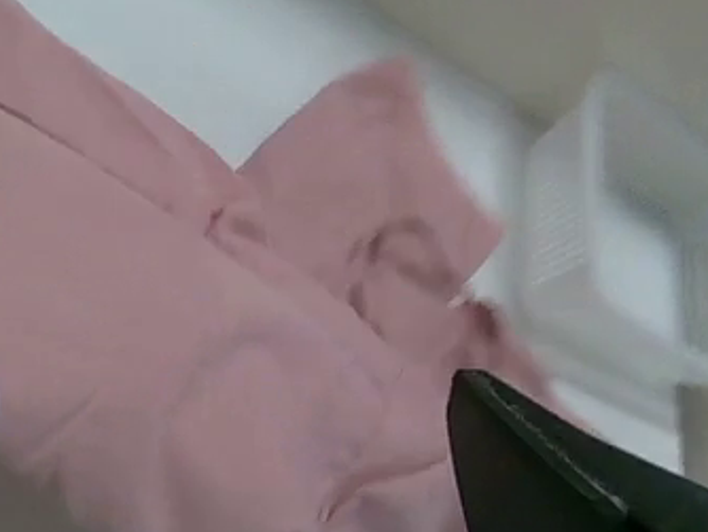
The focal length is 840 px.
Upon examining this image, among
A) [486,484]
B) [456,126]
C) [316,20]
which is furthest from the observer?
[456,126]

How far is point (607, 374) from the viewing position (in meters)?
0.91

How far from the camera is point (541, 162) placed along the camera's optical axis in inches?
34.62

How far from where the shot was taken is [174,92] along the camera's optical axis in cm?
61.2

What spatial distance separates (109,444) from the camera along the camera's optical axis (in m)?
0.36

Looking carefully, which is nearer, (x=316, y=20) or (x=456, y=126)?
(x=316, y=20)

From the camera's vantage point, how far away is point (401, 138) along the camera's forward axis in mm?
767

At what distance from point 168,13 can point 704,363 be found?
0.61m

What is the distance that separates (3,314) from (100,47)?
302 millimetres

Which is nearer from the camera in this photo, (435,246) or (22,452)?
(22,452)

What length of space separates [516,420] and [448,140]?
71.7 cm

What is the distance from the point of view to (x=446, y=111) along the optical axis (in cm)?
82.4

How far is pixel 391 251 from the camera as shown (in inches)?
28.55

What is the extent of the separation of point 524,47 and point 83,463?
25.16 inches

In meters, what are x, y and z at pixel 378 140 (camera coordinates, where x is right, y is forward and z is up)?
(0.020, 0.747, 0.110)

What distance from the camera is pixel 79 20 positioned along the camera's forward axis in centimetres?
57.1

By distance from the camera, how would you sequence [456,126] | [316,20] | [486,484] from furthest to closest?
1. [456,126]
2. [316,20]
3. [486,484]

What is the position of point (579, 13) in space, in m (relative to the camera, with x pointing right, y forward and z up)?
(0.202, 0.792, 0.228)

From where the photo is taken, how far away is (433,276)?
2.467ft

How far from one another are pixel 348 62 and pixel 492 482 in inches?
25.96

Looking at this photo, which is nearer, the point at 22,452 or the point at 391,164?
the point at 22,452

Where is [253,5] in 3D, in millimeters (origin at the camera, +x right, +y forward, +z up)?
(-84, 687, 215)

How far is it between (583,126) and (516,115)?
0.09 metres
